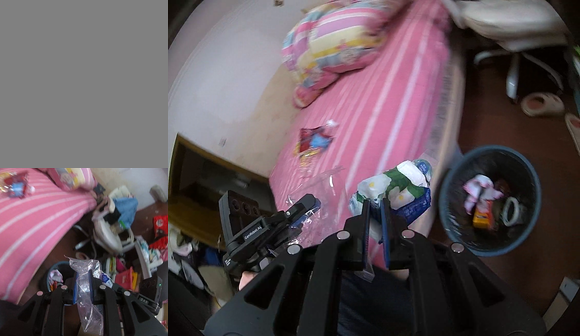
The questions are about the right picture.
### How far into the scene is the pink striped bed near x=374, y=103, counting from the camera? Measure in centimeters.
about 43.3 centimetres

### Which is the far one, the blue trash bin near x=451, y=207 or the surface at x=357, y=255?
the blue trash bin near x=451, y=207

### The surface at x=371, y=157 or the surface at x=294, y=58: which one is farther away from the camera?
the surface at x=294, y=58

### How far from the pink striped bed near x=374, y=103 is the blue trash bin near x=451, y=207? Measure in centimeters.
about 36.6 centimetres

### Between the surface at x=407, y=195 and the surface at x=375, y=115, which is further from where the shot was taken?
the surface at x=375, y=115

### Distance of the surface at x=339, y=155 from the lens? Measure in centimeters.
about 45.1 centimetres

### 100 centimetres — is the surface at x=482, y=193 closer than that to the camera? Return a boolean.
true

